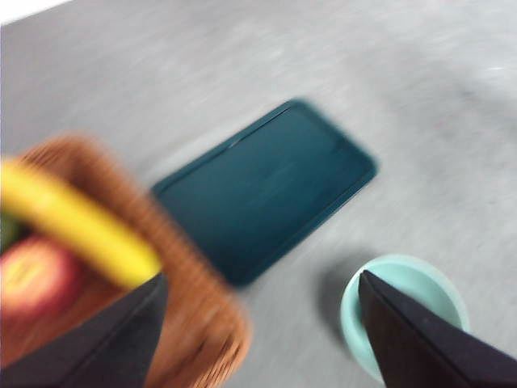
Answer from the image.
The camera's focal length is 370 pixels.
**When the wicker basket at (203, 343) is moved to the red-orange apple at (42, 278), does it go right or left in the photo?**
left

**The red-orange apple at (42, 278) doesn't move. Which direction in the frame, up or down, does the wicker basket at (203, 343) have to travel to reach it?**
up

